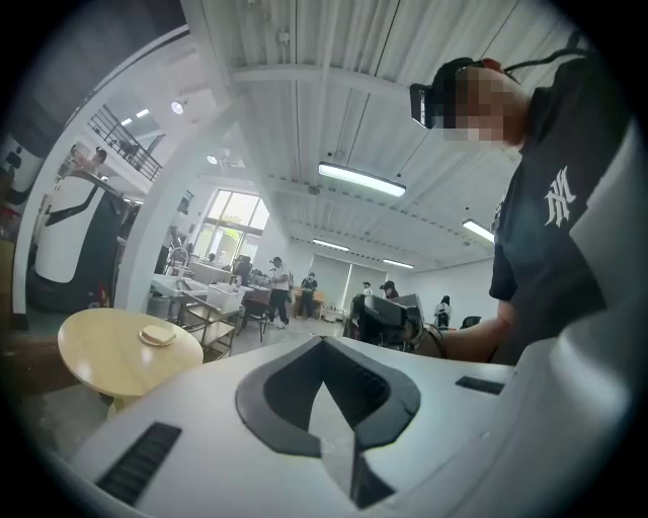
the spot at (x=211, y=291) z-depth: 1156 mm
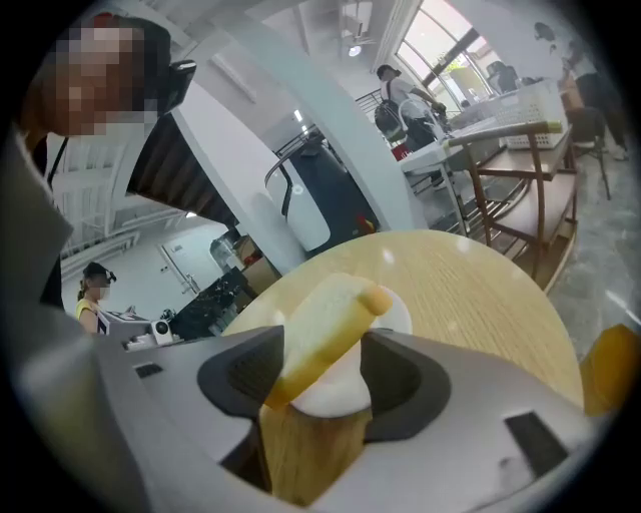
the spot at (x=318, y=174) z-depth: 1044 mm
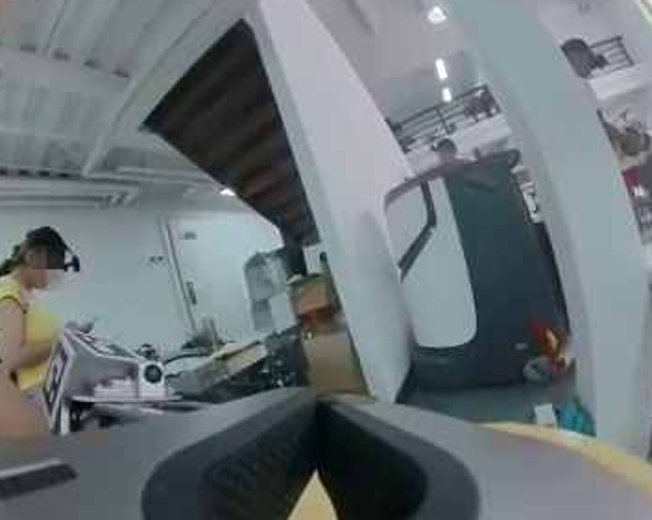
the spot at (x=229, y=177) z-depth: 2612 mm
